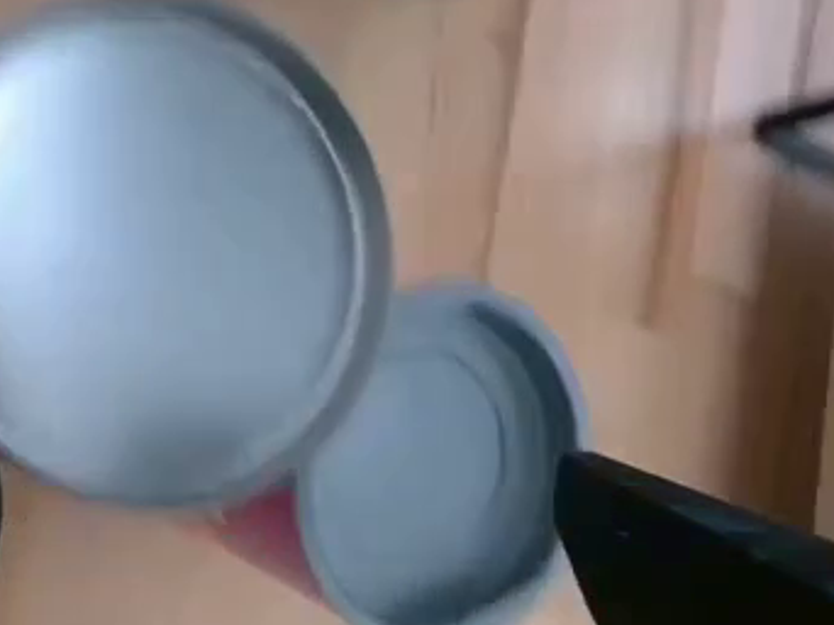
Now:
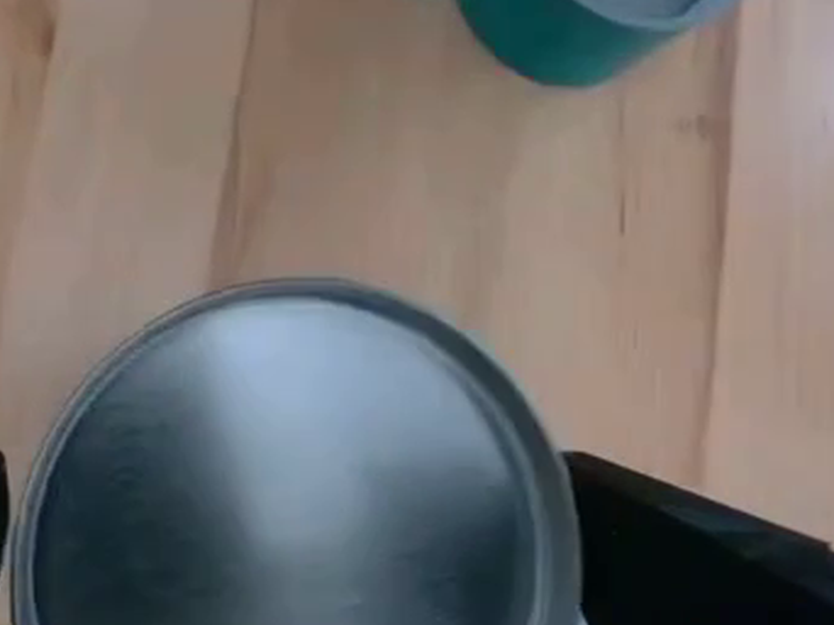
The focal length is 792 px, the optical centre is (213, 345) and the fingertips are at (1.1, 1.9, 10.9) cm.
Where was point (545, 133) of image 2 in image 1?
[378, 18]
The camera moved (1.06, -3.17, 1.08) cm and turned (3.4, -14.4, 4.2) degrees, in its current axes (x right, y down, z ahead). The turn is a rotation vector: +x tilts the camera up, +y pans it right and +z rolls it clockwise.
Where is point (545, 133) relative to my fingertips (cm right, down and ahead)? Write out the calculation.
Same point in image 1: (378, 18)
Lens distortion: small
Without the rotation = (378, 18) rotated by (-3.4, 14.4, -4.2) degrees = (570, 28)
Parallax in y = 28 - 133 = -105 px
Pixels from centre = 28 - 345 = -317 px
Depth = (focal length * move down - pixels from centre * move ahead) / parallax = (792 * (-3.17) - (-317) * 1.08) / (-105) = (-2510.64 - (-342.36)) / (-105) = -2168.28 / (-105) = 20.7 cm
Right of the camera = (x - centre x) * depth / focal length = (545 - 213) * 20.7 / 792 = 8.7 cm
Down from the camera = (y - centre y) * depth / focal length = (133 - 345) * 20.7 / 792 = -5.5 cm
Offset = (right, down, depth) - fingertips = (8.7, -5.5, 20.7) - (1.1, 1.9, 10.9) = (7.6, -7.4, 9.8) cm
If I closed now, would that point be between the fingertips? no
